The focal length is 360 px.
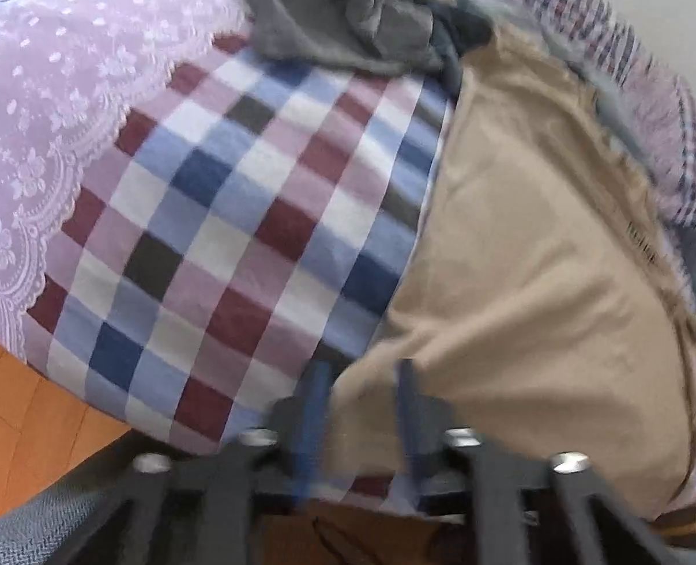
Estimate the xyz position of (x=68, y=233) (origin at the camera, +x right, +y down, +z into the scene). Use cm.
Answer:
(-13.5, -2.3, 13.1)

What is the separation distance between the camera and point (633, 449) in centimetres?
21.3

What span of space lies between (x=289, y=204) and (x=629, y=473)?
1.150 feet

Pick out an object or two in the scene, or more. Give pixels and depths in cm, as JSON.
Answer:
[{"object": "tan garment", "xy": [533, 284], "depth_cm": 21.5}, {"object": "crumpled grey garment", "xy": [343, 19], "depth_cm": 22.8}, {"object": "checked bedspread", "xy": [228, 226], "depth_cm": 15.7}]

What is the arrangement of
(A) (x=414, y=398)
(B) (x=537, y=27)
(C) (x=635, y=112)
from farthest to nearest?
(C) (x=635, y=112), (B) (x=537, y=27), (A) (x=414, y=398)

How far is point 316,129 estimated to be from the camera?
187 millimetres

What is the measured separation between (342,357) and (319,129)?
125 mm

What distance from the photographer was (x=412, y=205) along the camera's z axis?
0.645 ft

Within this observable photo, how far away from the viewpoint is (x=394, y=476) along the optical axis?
18.1 centimetres

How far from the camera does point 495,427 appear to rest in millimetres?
186

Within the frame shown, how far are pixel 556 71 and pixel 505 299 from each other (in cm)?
43.2

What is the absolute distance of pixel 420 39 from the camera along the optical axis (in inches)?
9.76

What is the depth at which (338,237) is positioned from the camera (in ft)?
0.568

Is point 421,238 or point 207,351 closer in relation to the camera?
point 207,351

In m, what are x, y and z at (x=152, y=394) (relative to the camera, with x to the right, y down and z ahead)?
(-0.091, 0.052, 0.141)

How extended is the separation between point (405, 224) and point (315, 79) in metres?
0.113

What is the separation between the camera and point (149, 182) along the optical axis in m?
0.145

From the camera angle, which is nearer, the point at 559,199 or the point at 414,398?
the point at 414,398
